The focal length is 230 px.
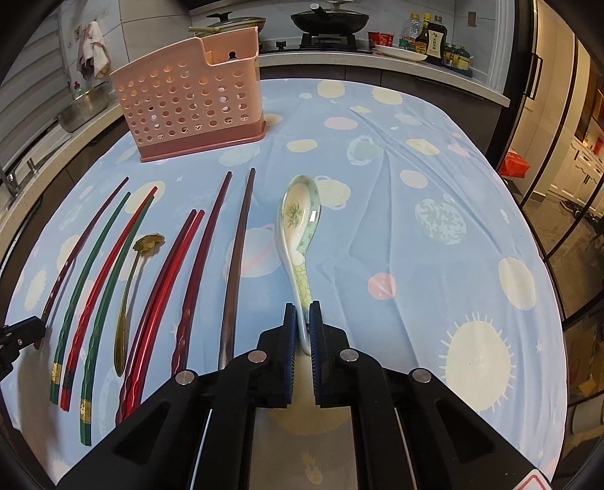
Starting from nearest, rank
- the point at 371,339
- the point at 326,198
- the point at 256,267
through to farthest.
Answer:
1. the point at 371,339
2. the point at 256,267
3. the point at 326,198

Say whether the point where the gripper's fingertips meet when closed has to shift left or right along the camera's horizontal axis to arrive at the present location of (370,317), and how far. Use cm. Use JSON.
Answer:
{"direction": "right", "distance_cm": 3.7}

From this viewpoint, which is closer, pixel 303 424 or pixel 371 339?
pixel 303 424

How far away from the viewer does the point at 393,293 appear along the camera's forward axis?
13.6 centimetres

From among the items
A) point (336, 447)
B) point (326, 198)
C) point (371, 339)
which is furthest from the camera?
point (326, 198)

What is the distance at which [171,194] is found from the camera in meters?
0.202

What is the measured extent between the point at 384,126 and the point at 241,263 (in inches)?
10.83

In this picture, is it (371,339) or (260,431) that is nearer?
(260,431)

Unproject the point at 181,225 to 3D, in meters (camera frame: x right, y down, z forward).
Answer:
(-0.101, -0.023, 0.175)

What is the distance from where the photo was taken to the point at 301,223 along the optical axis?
16.4cm

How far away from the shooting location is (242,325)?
127 mm

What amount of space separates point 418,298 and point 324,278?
62 mm

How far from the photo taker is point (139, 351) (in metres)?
0.112

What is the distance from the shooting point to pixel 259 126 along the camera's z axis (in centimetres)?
24.9

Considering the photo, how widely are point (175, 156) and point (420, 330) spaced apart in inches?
12.53

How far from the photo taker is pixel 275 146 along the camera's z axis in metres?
0.243

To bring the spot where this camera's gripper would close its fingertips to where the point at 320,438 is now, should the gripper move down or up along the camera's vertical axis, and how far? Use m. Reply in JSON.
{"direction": "down", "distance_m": 0.056}

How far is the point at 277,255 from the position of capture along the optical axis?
0.155 m

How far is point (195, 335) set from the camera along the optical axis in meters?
0.122

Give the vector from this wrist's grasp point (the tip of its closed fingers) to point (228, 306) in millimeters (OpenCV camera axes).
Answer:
(-46, -5, 4)

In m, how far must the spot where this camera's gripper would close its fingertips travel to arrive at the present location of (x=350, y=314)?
0.026

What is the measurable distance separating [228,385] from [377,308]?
0.097m

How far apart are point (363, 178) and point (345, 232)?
7.0 centimetres

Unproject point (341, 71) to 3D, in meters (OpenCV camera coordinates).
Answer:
(0.120, -0.585, 0.578)

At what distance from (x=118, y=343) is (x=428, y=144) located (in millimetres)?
384

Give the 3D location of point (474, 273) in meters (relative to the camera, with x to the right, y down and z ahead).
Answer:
(0.128, 0.015, 0.140)

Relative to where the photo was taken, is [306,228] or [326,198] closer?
[306,228]
